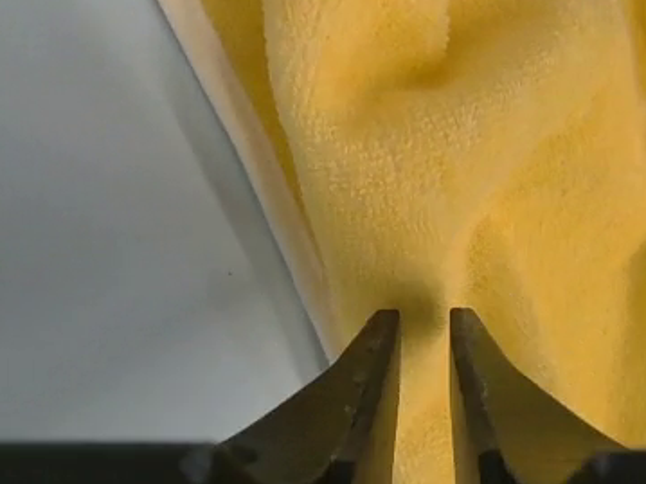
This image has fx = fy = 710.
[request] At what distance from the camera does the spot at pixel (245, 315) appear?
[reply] approximately 162 mm
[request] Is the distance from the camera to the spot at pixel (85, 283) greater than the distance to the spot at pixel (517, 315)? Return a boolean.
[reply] false
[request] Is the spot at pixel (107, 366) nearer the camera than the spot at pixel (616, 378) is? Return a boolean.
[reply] true
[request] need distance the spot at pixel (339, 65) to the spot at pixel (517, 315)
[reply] approximately 82 mm
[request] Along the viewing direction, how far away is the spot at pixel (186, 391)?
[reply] approximately 158 mm
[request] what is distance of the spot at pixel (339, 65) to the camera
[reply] approximately 141 mm
